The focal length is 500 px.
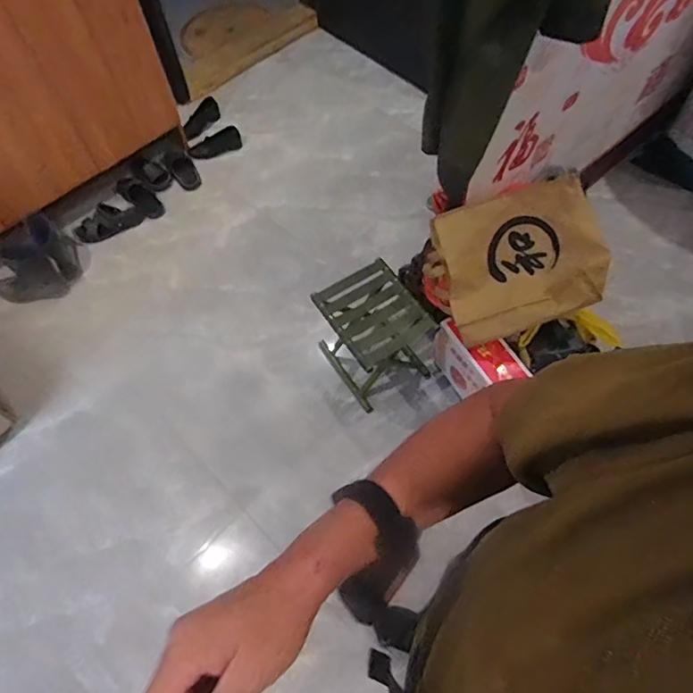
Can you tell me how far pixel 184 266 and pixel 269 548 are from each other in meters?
1.13

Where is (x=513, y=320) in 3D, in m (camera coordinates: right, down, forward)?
(0.458, -0.072, 1.372)

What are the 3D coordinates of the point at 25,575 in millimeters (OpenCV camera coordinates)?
(-903, 645, 1412)

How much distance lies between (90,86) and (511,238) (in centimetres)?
167.6

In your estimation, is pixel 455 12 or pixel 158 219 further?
pixel 158 219

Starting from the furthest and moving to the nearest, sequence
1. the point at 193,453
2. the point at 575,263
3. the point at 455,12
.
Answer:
the point at 193,453 → the point at 575,263 → the point at 455,12

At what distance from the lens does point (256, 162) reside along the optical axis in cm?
222.1

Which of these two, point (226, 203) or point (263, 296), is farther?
point (226, 203)

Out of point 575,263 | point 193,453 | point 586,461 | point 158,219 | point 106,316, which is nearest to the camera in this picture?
point 586,461

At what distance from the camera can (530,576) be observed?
0.28 metres

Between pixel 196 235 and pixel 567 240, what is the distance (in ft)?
4.58

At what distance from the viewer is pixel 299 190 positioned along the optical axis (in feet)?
7.48

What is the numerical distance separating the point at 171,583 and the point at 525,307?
123.4cm

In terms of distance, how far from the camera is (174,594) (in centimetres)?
137.7

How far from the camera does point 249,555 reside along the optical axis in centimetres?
143.3

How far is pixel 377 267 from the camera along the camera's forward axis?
1.55 m

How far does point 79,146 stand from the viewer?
6.626ft

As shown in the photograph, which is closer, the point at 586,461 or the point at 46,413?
the point at 586,461

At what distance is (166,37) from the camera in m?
2.31

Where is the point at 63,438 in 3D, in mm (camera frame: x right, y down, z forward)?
(-928, 301, 1649)

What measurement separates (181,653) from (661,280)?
78.62 inches

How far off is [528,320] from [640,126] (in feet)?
3.88

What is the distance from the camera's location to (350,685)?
1275 millimetres
